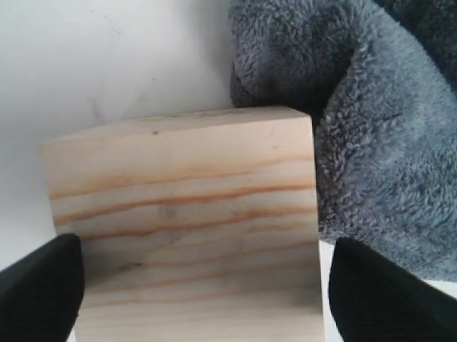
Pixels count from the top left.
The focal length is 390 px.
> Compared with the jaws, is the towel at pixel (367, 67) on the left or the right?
Hmm, right.
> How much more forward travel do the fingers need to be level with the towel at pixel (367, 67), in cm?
The towel at pixel (367, 67) is 1.5 cm ahead.
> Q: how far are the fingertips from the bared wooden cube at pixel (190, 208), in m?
The fingertips are 0.026 m from the bared wooden cube at pixel (190, 208).
